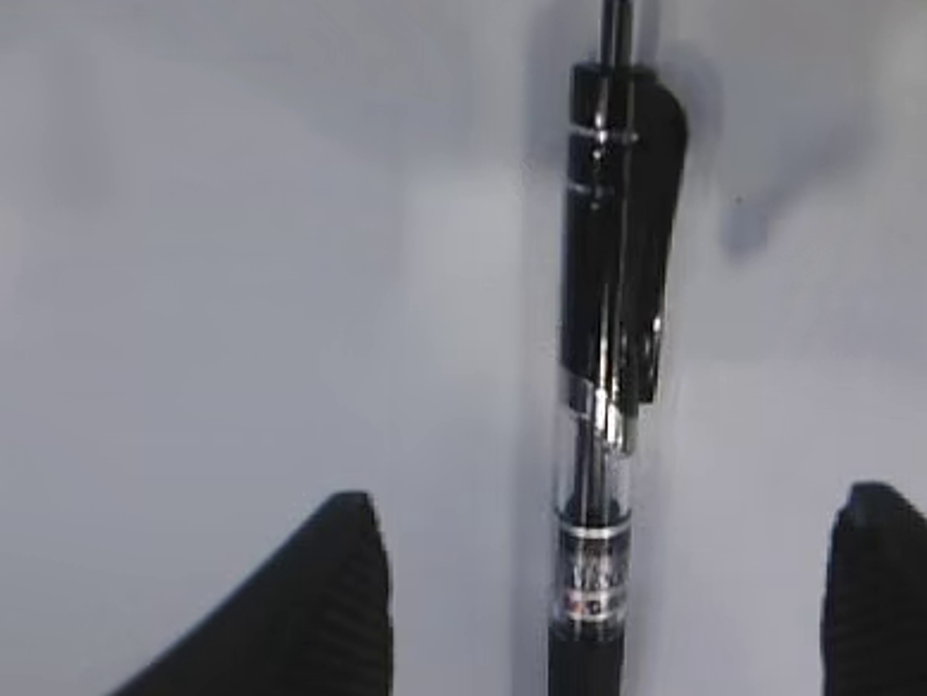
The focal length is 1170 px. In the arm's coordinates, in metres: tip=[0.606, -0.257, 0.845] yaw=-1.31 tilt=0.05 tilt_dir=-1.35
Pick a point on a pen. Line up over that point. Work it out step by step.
Pen: pixel (608, 468)
Going straight down, the gripper lands at: (579, 332)
Offset right in the image ~ 0.004 m
Offset up in the image ~ -0.021 m
Image right, in the arm's axes = (cos(yaw), sin(yaw)) = (cos(-1.31), sin(-1.31)) = (0.258, -0.966)
Image up, in the arm's axes = (-sin(yaw), cos(yaw)) = (0.966, 0.258)
Move = offset right * image right + offset up * image up = 0.004 * (0.258, -0.966) + (-0.021) * (0.966, 0.258) = (-0.019, -0.009) m
New position = tip + move = (0.606, -0.257) + (-0.019, -0.009) = (0.587, -0.266) m
Distance to move = sqrt((-0.019)**2 + (-0.009)**2) = 0.021 m
Already lined up (within 0.02 m)? 0.021 >= 0.02, so no
